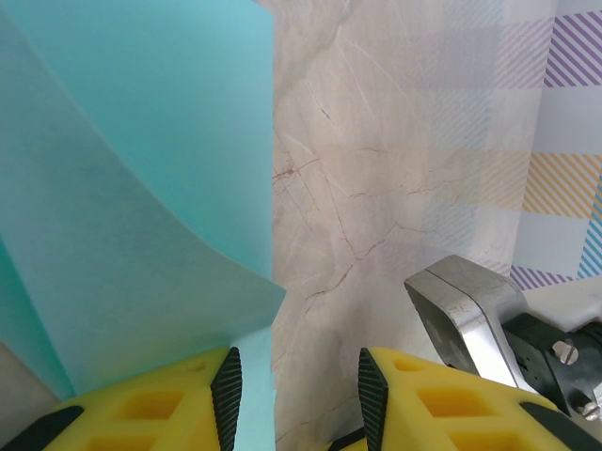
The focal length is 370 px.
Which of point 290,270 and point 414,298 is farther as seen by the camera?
point 414,298

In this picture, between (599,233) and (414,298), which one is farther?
(599,233)

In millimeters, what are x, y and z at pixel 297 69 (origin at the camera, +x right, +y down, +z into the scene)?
(1, -43, 100)

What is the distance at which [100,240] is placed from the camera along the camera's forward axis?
0.07 metres

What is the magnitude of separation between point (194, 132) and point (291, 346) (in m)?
0.08

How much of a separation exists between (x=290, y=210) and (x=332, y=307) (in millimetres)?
49

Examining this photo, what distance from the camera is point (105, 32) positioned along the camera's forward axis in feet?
0.20

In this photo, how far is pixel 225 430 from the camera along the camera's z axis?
0.08m

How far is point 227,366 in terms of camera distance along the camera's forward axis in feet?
0.26

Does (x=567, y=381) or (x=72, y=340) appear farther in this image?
(x=567, y=381)

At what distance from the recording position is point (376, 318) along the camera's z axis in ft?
0.57

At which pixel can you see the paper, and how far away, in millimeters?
(142, 188), 71 millimeters

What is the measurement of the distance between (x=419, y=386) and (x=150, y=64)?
0.08 m

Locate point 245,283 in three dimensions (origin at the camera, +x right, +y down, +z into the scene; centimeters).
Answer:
(-1.3, 1.5, 9.9)

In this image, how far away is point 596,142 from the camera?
1.593 feet

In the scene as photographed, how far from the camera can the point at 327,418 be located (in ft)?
0.50

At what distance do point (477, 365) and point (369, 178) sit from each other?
74 mm

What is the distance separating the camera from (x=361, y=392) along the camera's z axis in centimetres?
9.0
